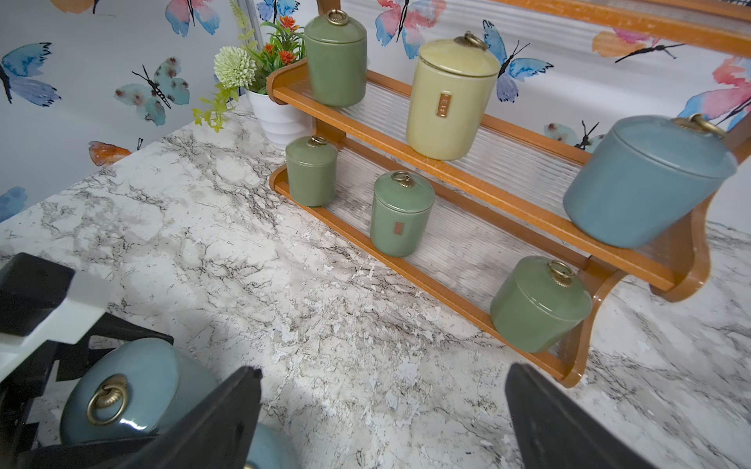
Width of the cream-yellow canister at 457,65 greater than 3cm? Reply YES or NO.
YES
how far apart the pale blue canister at 661,162 and the cream-yellow canister at 457,65
Report lengths in centimetres.
16.2
how far away is the flower pot at 285,122 from the sage green canister at 335,33
Report lengths in centimetres.
21.4
